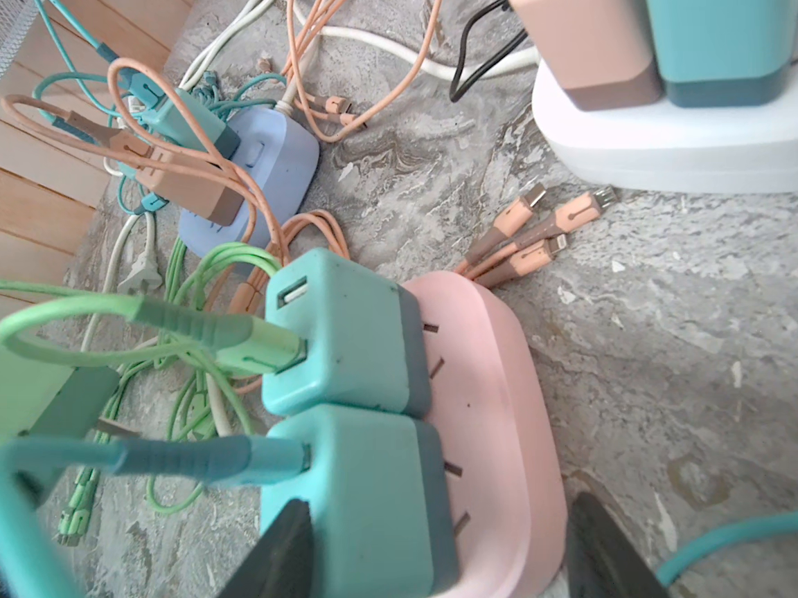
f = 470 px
Is the teal plug located at [348, 309] less than 9 centimetres from where the fingers end? True or false?
Answer:
true
Is the pink rounded plastic socket block located at [486, 415] less than 2 centimetres from where the fingers end? True or false?
Answer:
false
